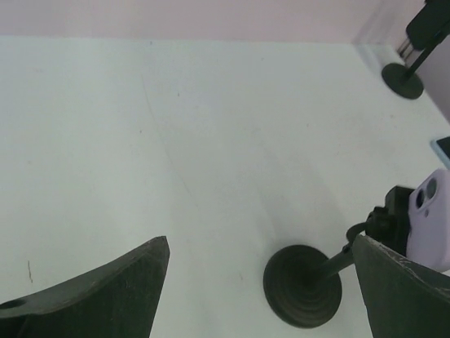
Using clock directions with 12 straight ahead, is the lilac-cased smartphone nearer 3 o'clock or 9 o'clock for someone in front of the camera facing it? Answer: 9 o'clock
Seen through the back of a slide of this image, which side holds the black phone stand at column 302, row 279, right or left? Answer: left
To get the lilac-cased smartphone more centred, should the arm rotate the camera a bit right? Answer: yes
